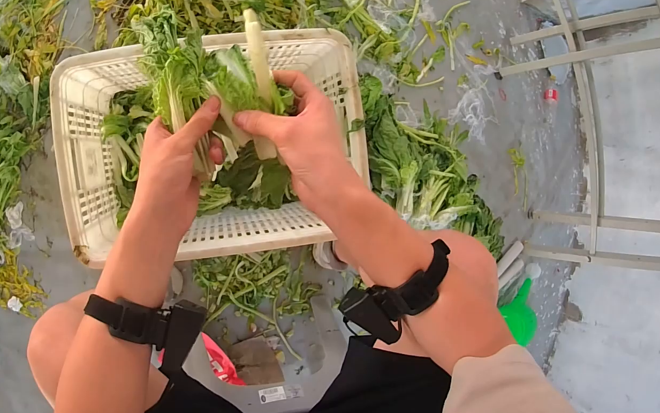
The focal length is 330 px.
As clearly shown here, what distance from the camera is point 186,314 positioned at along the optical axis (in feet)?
0.877

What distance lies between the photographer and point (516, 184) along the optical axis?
1165 mm

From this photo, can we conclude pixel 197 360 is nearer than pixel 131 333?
No

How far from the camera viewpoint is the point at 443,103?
38.44 inches

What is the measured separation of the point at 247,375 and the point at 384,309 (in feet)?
2.417

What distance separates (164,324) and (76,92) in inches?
19.13

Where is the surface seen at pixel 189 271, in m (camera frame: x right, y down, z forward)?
(-0.356, 0.174, 0.784)

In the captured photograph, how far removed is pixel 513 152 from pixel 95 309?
1.355 metres

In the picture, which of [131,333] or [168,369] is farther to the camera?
[168,369]

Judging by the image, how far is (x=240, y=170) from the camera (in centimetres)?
33.3

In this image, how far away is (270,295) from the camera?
865mm

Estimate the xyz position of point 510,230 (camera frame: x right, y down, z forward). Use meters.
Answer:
(0.713, 0.101, 1.148)

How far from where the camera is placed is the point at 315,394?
0.497 meters

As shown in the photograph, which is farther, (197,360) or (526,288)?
(526,288)

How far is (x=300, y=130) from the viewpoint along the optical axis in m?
0.278

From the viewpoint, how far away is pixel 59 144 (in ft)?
1.279

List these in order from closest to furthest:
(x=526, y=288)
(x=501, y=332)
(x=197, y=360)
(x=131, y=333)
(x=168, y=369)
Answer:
(x=131, y=333)
(x=168, y=369)
(x=501, y=332)
(x=197, y=360)
(x=526, y=288)

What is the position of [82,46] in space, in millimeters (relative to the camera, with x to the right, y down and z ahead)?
(-631, -415, 599)

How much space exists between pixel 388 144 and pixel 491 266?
19.70 inches

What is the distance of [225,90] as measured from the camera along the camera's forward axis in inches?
11.90

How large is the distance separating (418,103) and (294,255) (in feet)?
1.907

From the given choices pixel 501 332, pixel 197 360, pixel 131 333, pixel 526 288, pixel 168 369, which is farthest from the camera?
pixel 526 288

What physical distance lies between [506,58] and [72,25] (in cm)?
147.1
